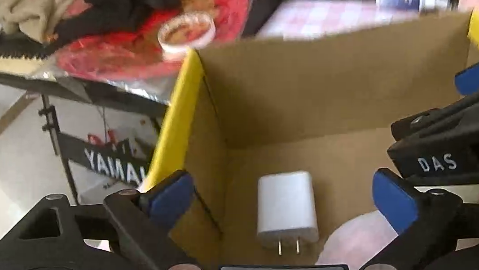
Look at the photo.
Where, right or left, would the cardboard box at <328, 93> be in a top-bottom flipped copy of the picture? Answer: Right.
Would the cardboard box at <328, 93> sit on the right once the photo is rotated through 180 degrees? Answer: No.
